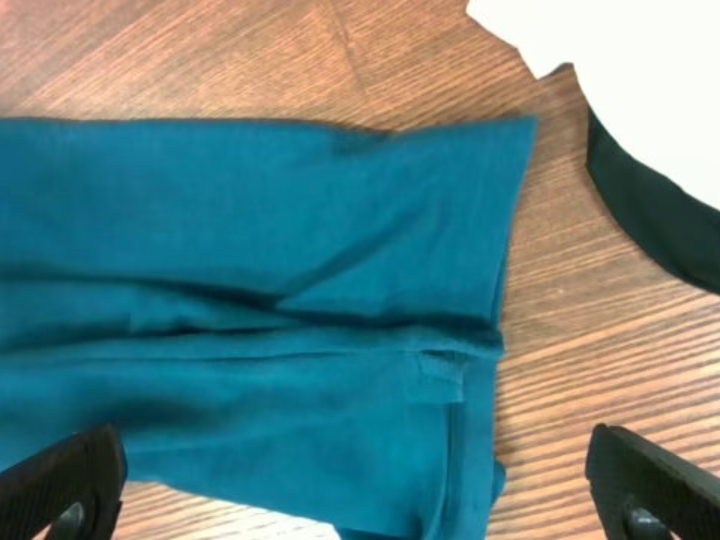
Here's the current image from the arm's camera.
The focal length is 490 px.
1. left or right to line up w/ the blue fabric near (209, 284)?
Left
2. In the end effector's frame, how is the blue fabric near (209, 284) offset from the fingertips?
10.0 centimetres left, 6.5 centimetres down, 20.1 centimetres forward
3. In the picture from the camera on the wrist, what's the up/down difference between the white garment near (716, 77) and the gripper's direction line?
6.0 centimetres up
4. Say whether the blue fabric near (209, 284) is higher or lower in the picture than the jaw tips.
Higher
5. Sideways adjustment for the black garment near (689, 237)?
15.0 centimetres right
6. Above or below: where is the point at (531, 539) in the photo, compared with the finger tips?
Below
